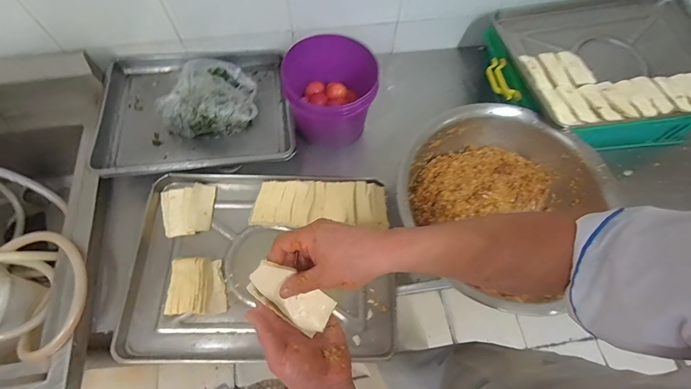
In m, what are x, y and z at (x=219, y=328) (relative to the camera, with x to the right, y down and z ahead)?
(-0.269, 0.286, 0.716)

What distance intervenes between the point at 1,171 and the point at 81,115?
238 millimetres

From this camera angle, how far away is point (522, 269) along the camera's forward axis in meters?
0.376

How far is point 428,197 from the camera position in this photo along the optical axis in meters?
0.776

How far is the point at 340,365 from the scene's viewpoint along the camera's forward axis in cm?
40.9

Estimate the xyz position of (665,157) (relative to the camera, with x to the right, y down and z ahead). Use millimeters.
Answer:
(895, -103, 935)

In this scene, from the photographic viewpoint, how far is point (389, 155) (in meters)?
0.978

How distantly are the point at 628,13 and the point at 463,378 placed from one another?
1095 mm

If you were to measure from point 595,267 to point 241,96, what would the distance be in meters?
0.826

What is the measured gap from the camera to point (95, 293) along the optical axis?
0.724 m

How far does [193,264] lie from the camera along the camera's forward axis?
28.31 inches

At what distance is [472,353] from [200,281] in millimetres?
585

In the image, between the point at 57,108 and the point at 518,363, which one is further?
the point at 57,108

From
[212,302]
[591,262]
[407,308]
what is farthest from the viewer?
[407,308]

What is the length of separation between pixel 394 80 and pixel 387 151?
0.857 ft

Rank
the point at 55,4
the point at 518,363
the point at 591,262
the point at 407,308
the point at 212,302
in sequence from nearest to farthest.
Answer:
1. the point at 591,262
2. the point at 518,363
3. the point at 212,302
4. the point at 55,4
5. the point at 407,308

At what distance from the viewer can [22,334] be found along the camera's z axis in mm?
709

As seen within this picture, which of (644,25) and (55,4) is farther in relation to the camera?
(644,25)

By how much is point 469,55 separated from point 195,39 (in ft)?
2.724

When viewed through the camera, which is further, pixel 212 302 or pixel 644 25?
pixel 644 25

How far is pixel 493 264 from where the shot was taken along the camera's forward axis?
380 mm

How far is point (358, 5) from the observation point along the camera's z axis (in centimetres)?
87.8

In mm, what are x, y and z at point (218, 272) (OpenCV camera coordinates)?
(-286, 175, 754)
